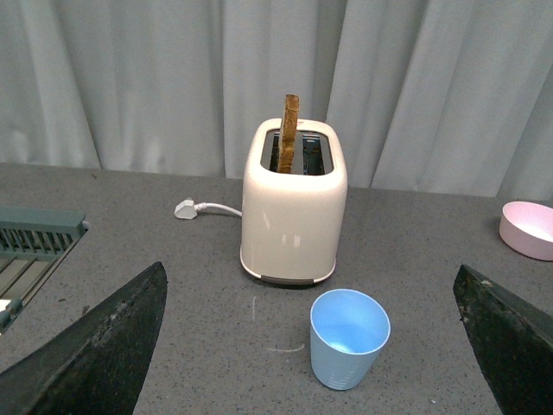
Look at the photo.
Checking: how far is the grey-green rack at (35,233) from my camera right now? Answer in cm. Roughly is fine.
58 cm
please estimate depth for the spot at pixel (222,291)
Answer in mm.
467 mm
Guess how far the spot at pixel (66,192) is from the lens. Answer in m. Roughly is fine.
0.66 m
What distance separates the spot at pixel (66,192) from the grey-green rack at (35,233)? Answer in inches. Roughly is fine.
4 in
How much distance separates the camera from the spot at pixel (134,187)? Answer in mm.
688 mm
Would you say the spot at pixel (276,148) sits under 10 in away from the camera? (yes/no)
no
